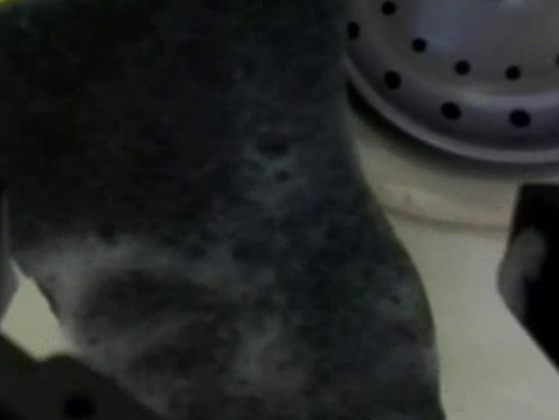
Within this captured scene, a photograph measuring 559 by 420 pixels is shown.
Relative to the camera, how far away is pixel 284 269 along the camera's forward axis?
0.19 meters

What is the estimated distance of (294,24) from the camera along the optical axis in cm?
16.8

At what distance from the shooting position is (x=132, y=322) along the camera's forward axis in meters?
0.19

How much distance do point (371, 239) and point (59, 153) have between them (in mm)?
59

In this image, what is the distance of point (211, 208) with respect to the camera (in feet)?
0.59

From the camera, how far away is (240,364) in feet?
0.64

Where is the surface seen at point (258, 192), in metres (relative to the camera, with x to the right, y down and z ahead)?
(-0.004, -0.003, 0.180)

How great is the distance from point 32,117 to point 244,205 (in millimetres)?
42

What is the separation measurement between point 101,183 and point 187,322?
0.03 metres

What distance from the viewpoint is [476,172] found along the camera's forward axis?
0.21 metres

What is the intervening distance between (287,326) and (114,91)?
0.186 feet

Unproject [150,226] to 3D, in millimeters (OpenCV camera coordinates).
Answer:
(-23, 3, 180)

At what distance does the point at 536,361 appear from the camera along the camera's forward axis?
0.765ft

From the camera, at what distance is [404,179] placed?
21.2 centimetres

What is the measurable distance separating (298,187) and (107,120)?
1.43 inches

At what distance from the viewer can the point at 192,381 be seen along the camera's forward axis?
19.4 centimetres

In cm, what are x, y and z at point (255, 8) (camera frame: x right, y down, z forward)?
(-0.4, -3.4, 16.5)
